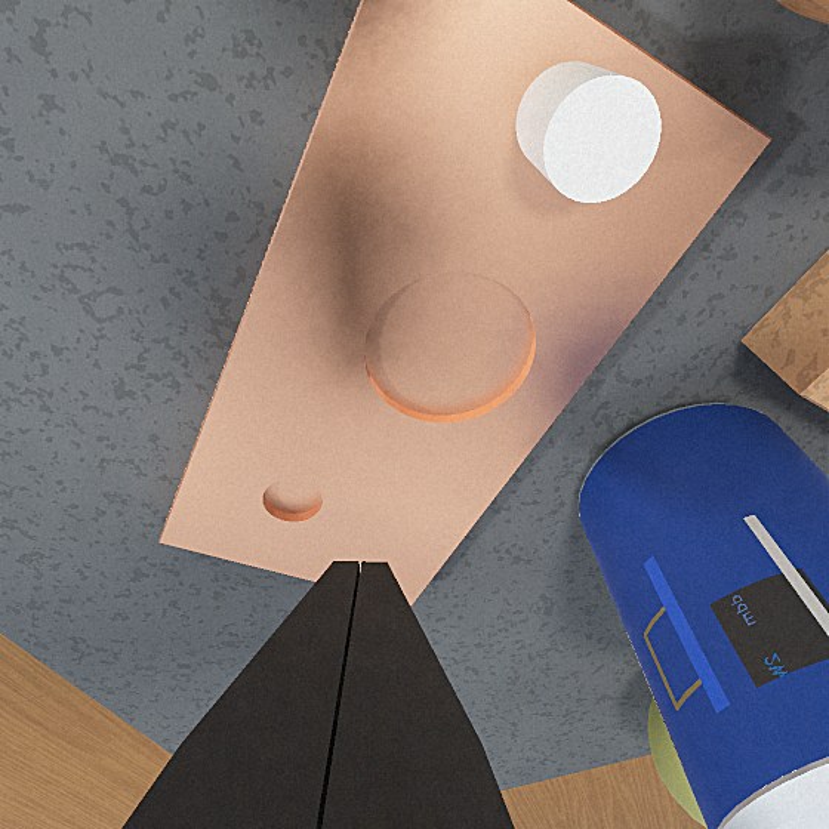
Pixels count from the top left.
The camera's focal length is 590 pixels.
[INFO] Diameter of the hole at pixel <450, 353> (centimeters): 4.7 centimeters
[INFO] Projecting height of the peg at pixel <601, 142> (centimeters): 2.4 centimeters
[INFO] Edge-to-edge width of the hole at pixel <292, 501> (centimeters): 1.9 centimeters
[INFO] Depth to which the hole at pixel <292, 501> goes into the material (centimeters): 0.4 centimeters
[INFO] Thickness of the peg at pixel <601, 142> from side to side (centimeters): 2.2 centimeters
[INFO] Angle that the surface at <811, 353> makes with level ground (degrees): 90°
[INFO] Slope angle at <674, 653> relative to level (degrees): 90°
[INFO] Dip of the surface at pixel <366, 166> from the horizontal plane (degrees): 0°
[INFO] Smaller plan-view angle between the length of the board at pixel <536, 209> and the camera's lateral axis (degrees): 63°
